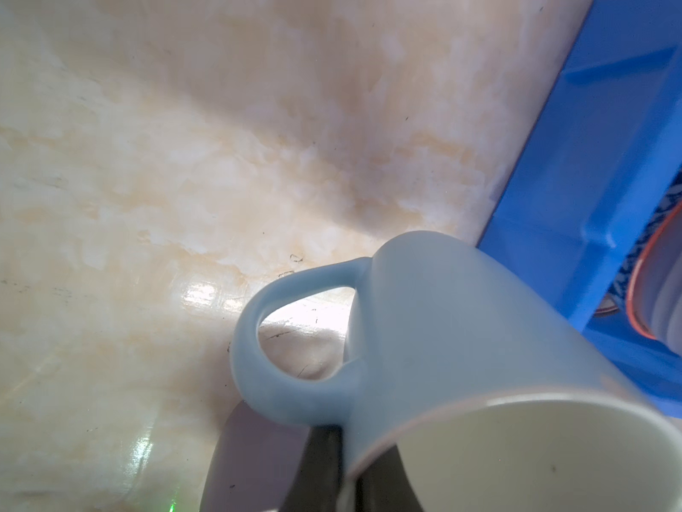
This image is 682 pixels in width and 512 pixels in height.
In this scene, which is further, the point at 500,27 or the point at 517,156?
the point at 517,156

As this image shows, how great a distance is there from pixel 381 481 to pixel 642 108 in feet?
0.63

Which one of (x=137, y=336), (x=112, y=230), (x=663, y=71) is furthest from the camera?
(x=137, y=336)

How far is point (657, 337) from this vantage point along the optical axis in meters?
0.16

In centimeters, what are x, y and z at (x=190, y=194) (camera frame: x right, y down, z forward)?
(-9.2, -3.5, 17.6)

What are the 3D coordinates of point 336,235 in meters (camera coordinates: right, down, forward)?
(-0.003, -0.014, 0.205)

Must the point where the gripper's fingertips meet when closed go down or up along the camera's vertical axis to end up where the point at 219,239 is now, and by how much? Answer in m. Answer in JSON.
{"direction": "up", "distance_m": 0.058}

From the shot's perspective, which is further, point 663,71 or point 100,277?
point 100,277

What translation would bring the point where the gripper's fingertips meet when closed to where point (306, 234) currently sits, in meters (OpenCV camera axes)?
(-0.024, -0.062, 0.104)

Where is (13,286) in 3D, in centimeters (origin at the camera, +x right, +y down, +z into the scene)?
(-19.3, 1.6, 17.2)

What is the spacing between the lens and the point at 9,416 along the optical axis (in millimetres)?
196

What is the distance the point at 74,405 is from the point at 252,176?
0.19 m

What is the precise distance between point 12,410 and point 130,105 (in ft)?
0.67

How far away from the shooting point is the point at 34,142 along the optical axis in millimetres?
152

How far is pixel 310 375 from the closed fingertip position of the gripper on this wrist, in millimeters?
151

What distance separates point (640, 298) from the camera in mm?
159

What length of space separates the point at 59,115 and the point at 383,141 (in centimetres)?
18.1

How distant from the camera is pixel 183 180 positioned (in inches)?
6.79

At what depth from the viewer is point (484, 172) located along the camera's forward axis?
0.21m

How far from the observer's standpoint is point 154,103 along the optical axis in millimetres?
157

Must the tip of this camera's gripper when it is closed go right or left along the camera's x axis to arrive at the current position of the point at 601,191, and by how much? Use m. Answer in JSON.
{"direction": "right", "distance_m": 0.128}

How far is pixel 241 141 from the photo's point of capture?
17.2 centimetres

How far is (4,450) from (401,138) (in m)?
0.34

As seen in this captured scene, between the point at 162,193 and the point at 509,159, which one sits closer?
the point at 162,193

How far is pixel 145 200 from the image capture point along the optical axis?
0.17 m

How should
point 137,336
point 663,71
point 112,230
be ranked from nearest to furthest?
1. point 663,71
2. point 112,230
3. point 137,336

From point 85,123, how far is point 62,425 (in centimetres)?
19.2
